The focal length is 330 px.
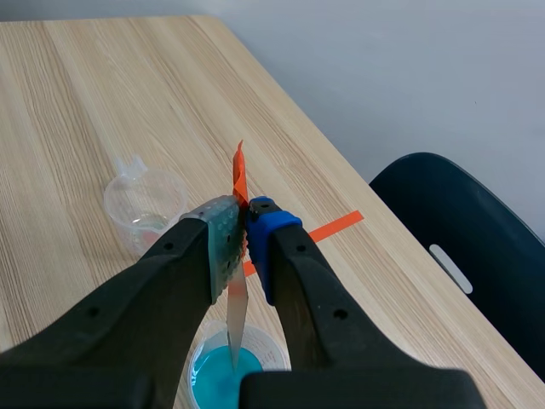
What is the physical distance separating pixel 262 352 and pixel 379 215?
0.338m

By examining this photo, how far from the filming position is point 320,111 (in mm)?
1072

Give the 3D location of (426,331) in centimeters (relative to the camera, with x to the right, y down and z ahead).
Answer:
(21.7, 18.7, 48.3)

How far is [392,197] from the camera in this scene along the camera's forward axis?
66.2cm

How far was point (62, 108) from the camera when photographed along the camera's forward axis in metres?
0.552

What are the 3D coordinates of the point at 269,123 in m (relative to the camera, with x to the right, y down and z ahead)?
(-0.016, -0.156, 0.663)

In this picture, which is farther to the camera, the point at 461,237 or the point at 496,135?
the point at 496,135

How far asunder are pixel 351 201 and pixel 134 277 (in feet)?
1.799

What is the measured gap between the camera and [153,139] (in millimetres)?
565

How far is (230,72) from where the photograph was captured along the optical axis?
73.0cm

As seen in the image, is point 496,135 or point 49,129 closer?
point 49,129

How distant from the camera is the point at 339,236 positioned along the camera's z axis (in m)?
0.544

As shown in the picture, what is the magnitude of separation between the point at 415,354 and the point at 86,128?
2.003 ft

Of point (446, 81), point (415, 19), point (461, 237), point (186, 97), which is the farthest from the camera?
point (446, 81)

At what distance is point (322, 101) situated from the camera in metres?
1.043

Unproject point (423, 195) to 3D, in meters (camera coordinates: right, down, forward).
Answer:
(0.276, -0.014, 0.628)

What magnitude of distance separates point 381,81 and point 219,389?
0.915m

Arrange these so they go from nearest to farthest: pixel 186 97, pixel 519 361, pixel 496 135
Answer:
pixel 519 361 < pixel 186 97 < pixel 496 135

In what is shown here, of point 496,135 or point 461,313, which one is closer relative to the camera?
point 461,313

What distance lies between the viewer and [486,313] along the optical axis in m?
0.591

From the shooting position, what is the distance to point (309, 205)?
22.30 inches

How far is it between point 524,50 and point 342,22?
1.654 feet

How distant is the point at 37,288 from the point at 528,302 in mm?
709
